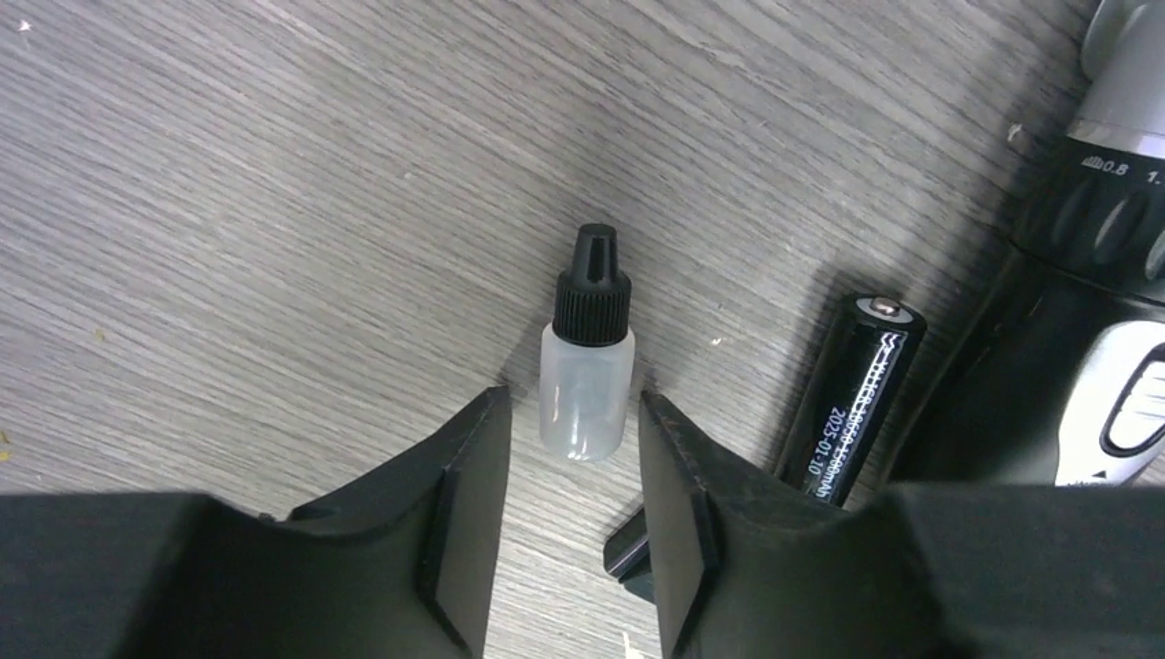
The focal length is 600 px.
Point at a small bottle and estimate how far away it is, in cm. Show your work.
Location: (588, 339)
Endpoints: (541, 342), (634, 342)
Apparent span = 634 - 541 = 93 px
True span: about 2.0 cm
Depth = focal length * true span / apparent span = 600 * 2.0 / 93 = 12.9 cm
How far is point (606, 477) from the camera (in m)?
0.164
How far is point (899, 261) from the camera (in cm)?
13.2
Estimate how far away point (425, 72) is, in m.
0.116
